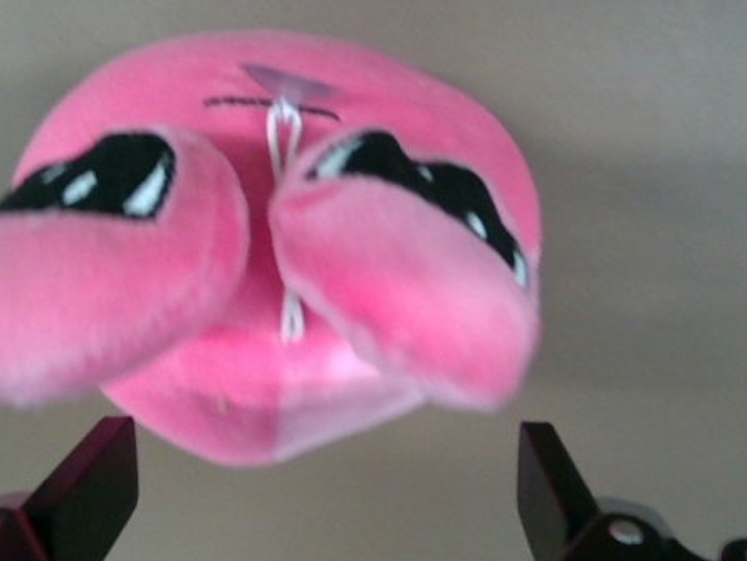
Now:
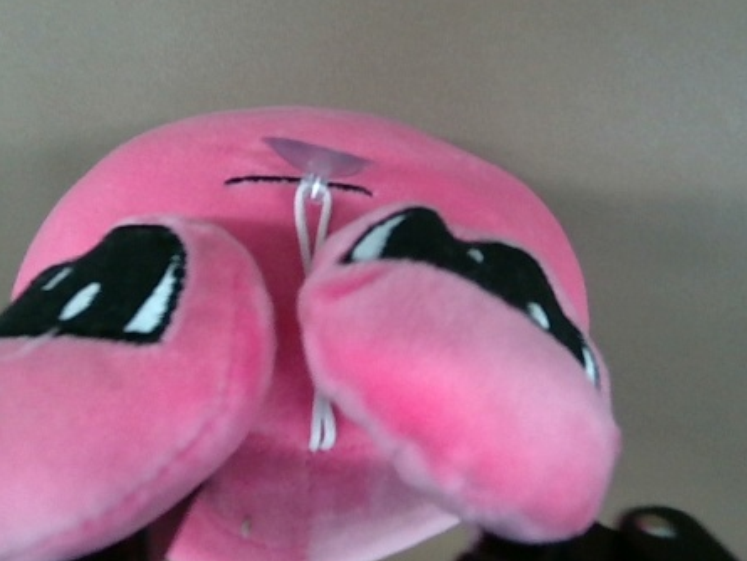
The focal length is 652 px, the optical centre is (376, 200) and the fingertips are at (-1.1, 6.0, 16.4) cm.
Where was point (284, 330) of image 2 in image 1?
[256, 233]
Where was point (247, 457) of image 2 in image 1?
[225, 347]
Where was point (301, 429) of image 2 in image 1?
[273, 323]
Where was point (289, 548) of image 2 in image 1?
[261, 424]
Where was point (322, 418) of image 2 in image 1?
[291, 314]
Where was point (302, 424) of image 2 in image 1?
[274, 318]
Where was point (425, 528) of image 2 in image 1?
[382, 410]
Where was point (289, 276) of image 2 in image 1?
[261, 186]
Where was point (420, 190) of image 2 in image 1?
[383, 116]
